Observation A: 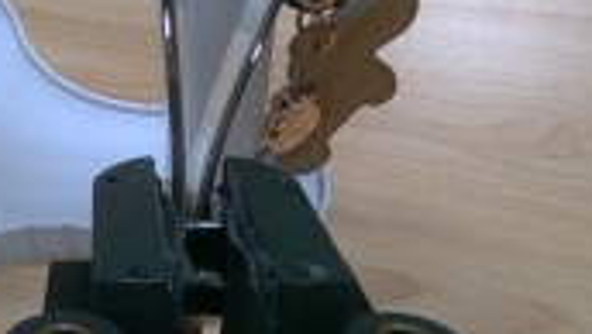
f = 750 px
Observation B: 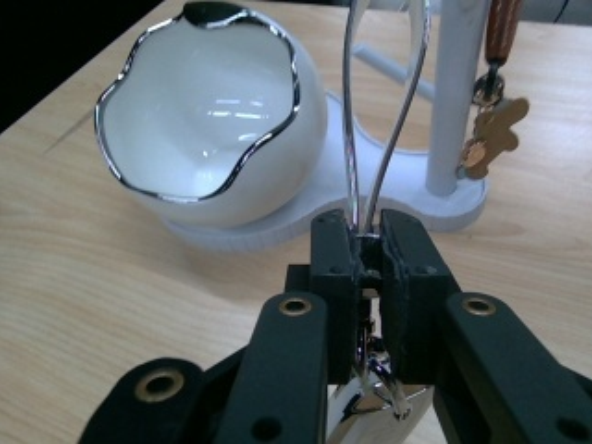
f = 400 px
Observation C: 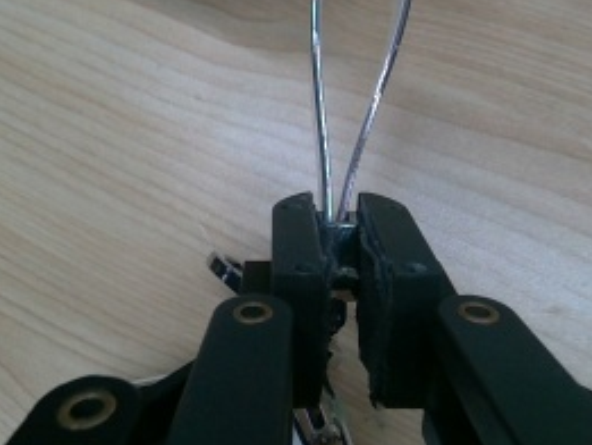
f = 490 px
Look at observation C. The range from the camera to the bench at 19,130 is 16.9 centimetres.
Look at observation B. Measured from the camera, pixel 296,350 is 6.2 centimetres away.
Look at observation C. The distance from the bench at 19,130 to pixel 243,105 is 8.0 centimetres.
